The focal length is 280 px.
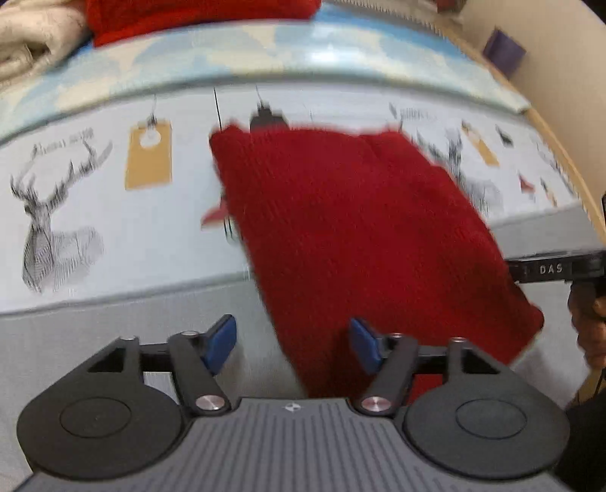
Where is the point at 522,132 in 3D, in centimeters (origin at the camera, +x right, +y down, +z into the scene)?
(70.6, -37.3, 60.1)

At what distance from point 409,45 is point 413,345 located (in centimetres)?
90.7

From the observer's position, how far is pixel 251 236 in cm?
22.6

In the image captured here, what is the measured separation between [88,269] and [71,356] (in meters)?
0.091

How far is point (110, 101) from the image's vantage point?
0.335m

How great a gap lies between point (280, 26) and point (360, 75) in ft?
0.822

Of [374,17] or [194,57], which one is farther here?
[374,17]

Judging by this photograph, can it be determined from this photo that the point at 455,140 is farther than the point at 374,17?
No

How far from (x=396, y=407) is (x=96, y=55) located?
2.465ft

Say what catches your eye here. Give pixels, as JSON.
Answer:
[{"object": "black bar", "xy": [551, 270]}]

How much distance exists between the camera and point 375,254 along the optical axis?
207 mm

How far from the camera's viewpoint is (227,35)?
1.518 feet

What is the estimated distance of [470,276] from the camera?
0.203 m

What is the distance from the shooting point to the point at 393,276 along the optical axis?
0.202 metres

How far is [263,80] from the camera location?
416 mm

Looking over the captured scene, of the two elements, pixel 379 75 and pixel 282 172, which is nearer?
pixel 282 172

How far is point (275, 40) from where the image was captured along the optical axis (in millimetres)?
481

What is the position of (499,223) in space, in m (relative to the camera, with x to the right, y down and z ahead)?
(0.337, -0.048, 0.375)
